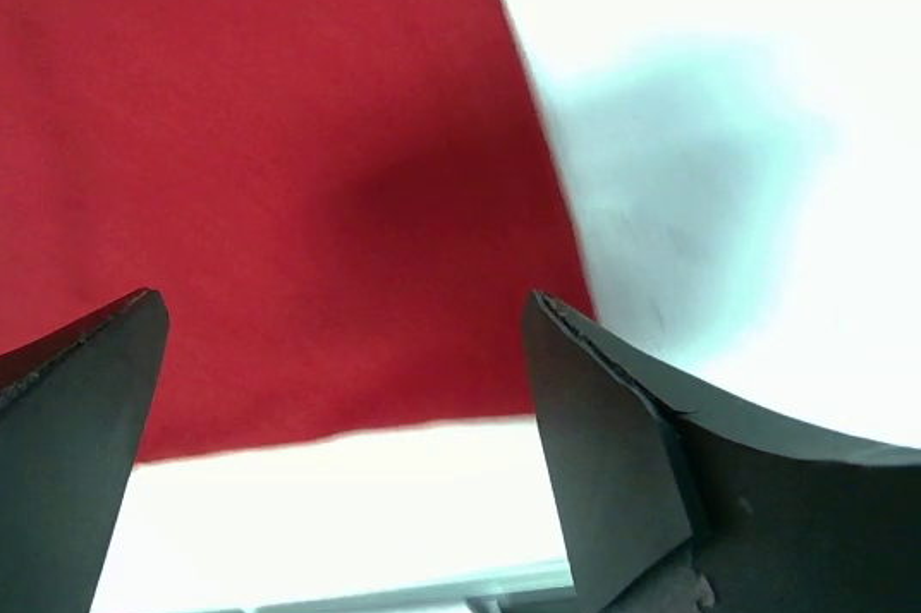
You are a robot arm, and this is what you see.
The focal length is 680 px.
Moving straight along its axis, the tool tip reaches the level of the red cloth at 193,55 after 3 in.
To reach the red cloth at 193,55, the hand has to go left.
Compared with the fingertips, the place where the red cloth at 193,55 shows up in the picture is higher.
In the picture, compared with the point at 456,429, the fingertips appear higher.
